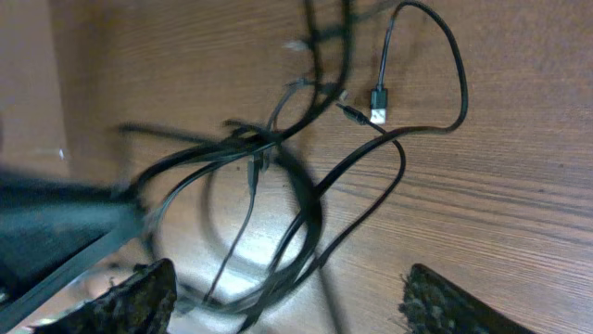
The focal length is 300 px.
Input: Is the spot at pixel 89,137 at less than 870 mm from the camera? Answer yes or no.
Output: Yes.
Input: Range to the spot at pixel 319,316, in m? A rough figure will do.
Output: 0.34 m.
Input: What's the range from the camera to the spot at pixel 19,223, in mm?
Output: 112 mm.
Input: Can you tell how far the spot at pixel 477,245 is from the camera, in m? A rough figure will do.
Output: 0.23 m.
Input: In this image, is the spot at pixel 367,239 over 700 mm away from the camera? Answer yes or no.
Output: No.
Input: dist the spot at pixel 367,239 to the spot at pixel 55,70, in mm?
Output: 827 mm.
